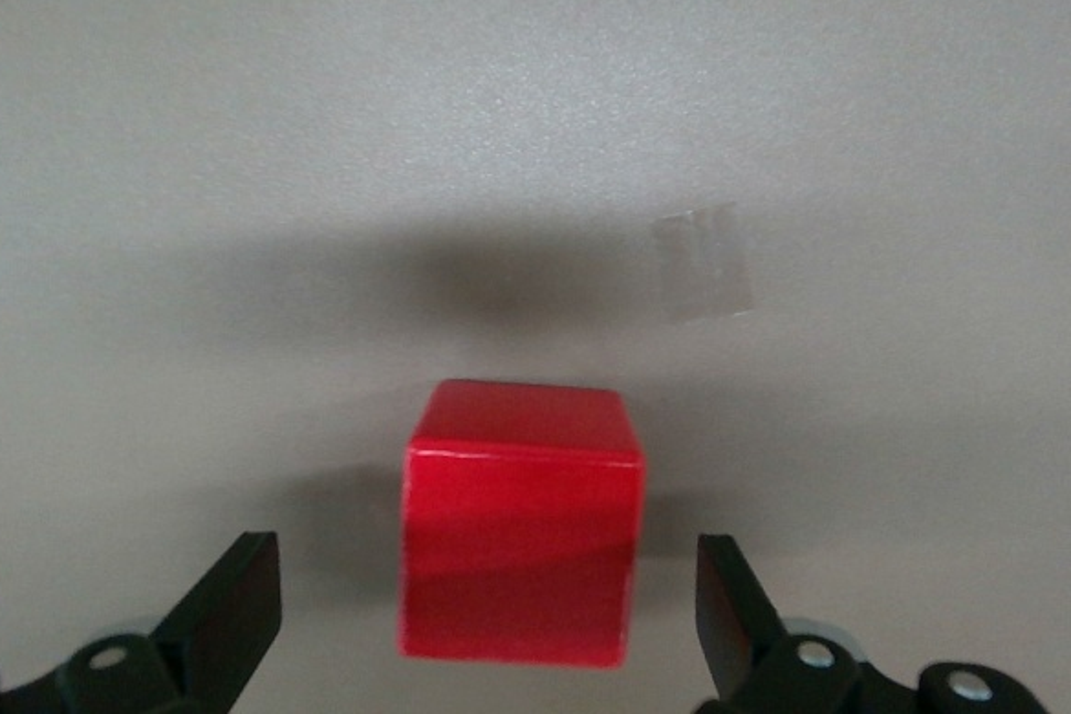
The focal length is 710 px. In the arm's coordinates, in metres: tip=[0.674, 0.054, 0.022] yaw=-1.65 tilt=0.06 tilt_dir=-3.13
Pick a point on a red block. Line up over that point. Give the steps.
Red block: pixel (524, 524)
Going straight down, the gripper lands at: (490, 550)
Offset right in the image ≈ 0.009 m
Offset up in the image ≈ 0.015 m
Image right, in the arm's axes = (cos(yaw), sin(yaw)) = (cos(-1.65), sin(-1.65)) = (-0.079, -0.997)
Image up, in the arm's axes = (-sin(yaw), cos(yaw)) = (0.997, -0.079)
Move = offset right * image right + offset up * image up = 0.009 * (-0.079, -0.997) + 0.015 * (0.997, -0.079) = (0.014, -0.010) m
Goal = tip + move = (0.674, 0.054) + (0.014, -0.010) = (0.688, 0.044) m
Length of the move = sqrt(0.014^2 + (-0.010)^2) = 0.017 m
Lined up to begin with (within 0.02 m)? 0.017 < 0.02, so yes
